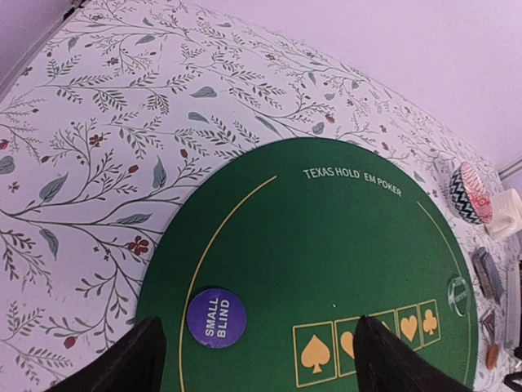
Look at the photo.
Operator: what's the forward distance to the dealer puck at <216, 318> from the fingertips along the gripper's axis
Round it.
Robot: 7cm
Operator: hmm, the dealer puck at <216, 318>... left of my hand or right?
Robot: left
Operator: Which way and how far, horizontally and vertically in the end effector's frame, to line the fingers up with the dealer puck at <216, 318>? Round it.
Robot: 3cm left; 8cm down
